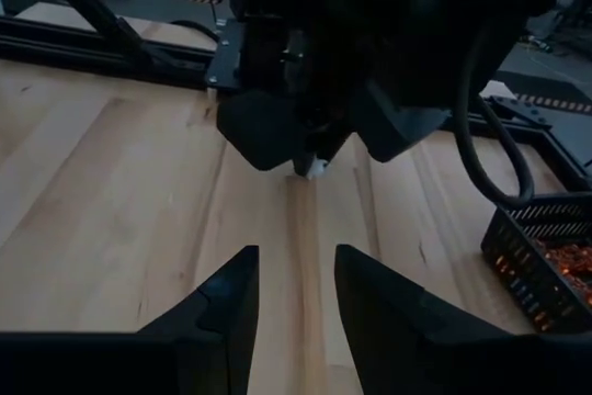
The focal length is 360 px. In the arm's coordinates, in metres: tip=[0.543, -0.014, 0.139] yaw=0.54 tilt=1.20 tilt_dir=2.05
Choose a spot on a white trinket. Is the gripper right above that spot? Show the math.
White trinket: pixel (316, 168)
Where the gripper would land: below the picture
Gap right in the picture ≈ 0.062 m
Gap up in the picture ≈ 0.217 m
Picture right, in the arm's axes = (cos(yaw), sin(yaw)) = (cos(0.54), sin(0.54)) = (0.858, 0.514)
Picture up, in the arm's axes = (-sin(yaw), cos(yaw)) = (-0.514, 0.858)
Move = gap right · picture right + gap up · picture up = 0.062 · (0.858, 0.514) + 0.217 · (-0.514, 0.858) = (-0.058, 0.218) m
Target = tip + move = (0.543, -0.014) + (-0.058, 0.218) = (0.485, 0.204) m
Length of the move = √((-0.058)² + 0.218²) = 0.226 m
Lined up (within 0.02 m)? 0.226 ≥ 0.02, so no
